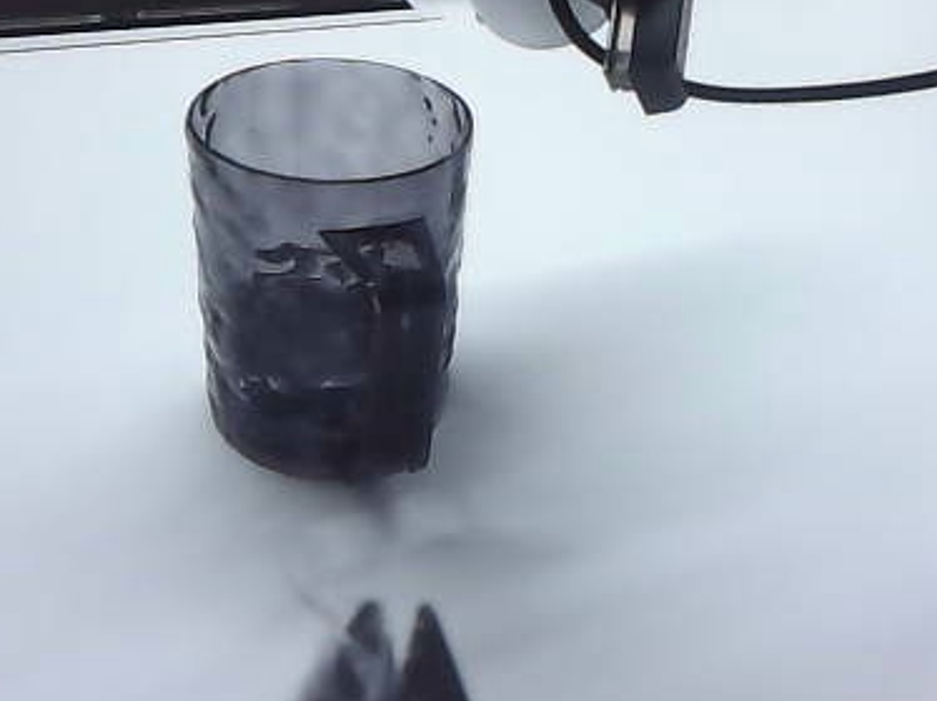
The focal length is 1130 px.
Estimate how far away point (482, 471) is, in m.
0.330
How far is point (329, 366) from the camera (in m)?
0.302
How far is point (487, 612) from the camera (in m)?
0.286
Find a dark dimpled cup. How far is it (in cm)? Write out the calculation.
Location: (344, 391)
Edges: (299, 473), (334, 61)
Size in the image = sqrt((334 - 299)^2 + (473 - 61)^2) = 413 px
True size ≈ 11.9 cm
Depth = focal length * true size / size in the image = 1130 * 11.9 / 413 = 32.6 cm
